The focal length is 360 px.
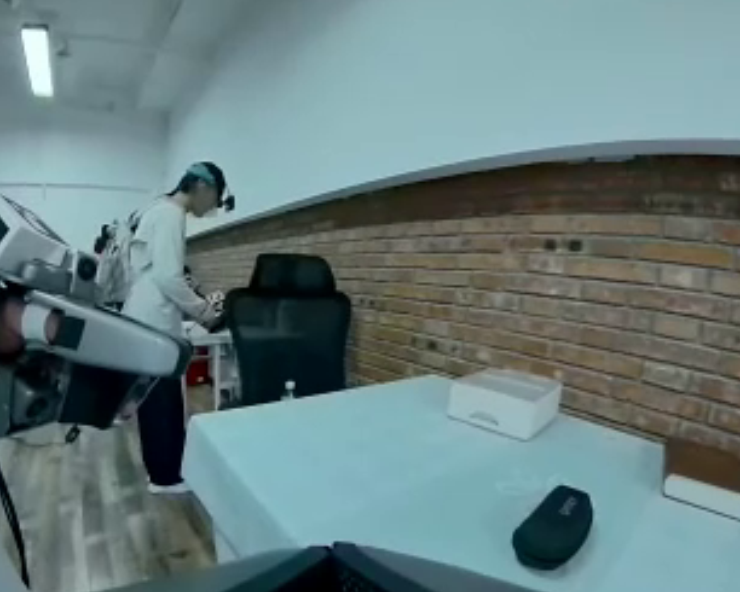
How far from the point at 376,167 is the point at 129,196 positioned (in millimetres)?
3991

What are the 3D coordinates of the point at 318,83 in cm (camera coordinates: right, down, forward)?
(-23.8, -106.2, 173.9)

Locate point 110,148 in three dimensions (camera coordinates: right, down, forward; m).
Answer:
(-3.115, -1.957, 3.866)

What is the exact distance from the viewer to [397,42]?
1337 millimetres

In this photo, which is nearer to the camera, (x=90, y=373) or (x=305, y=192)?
(x=90, y=373)

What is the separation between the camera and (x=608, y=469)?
58.6cm

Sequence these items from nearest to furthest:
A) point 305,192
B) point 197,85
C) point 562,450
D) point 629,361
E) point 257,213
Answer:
point 562,450, point 629,361, point 305,192, point 257,213, point 197,85

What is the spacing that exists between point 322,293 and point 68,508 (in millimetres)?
1540

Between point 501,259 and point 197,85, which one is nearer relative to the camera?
point 501,259

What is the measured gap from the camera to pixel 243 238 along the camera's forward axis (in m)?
2.71

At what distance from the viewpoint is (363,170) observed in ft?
4.79

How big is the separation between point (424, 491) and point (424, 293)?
94.7 centimetres

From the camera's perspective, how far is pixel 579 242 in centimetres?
97.3

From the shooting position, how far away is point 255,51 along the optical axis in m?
2.36

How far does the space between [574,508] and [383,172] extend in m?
1.25

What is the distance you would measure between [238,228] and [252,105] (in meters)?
0.92

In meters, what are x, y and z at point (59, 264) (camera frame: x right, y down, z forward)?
(-0.222, -0.033, 0.216)

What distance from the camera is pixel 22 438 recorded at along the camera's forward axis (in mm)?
1646

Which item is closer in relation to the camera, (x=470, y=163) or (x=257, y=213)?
(x=470, y=163)

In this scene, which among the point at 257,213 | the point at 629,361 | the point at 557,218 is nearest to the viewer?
the point at 629,361

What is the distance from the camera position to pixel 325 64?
1701 mm

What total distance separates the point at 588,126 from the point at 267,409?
3.400 ft

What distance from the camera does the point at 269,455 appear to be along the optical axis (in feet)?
1.88
